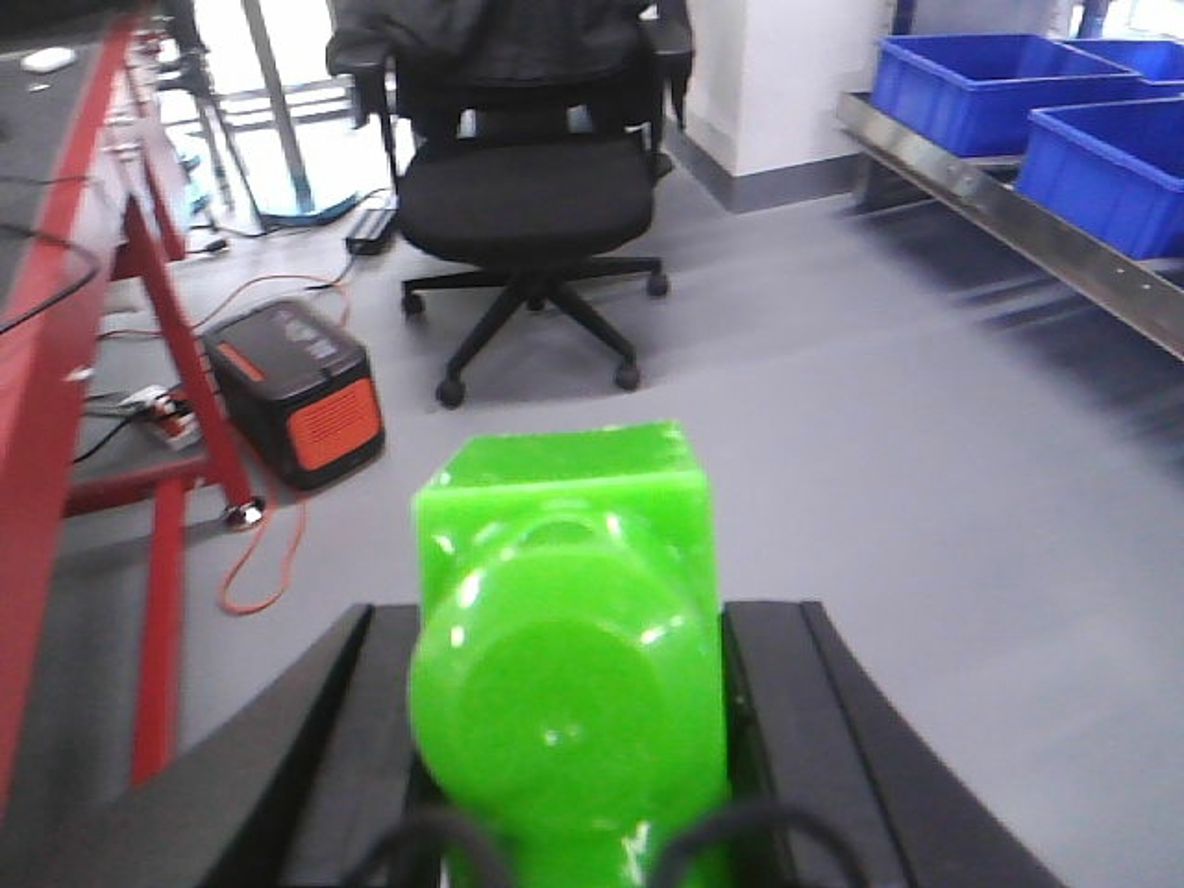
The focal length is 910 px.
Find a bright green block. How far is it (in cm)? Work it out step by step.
Pixel: (568, 670)
Endpoints: (413, 667), (720, 651)
Apparent size = sqrt((720 - 413)^2 + (667 - 651)^2) = 307 px
Real size: about 3.0 cm
Depth = focal length * real size / apparent size = 910 * 3.0 / 307 = 8.9 cm
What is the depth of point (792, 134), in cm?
242.0
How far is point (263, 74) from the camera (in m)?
2.447
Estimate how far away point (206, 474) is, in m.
1.605
